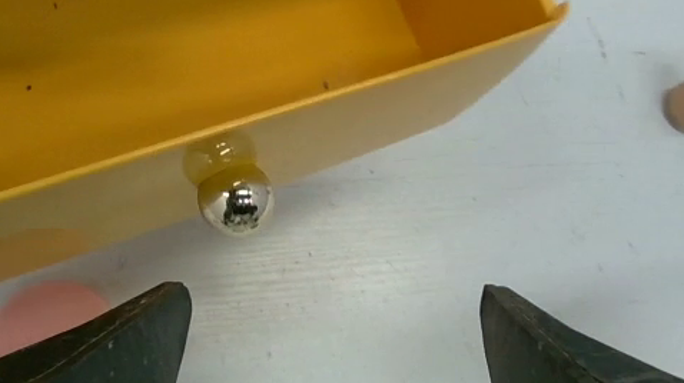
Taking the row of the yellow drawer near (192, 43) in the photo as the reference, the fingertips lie below it.
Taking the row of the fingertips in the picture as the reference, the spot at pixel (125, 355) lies below it.
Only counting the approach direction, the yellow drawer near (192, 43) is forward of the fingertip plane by 10.9 centimeters.
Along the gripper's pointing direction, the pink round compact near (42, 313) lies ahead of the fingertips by 5.3 centimeters.
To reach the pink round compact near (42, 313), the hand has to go left.
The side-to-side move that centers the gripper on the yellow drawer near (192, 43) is 5.6 centimeters to the left.
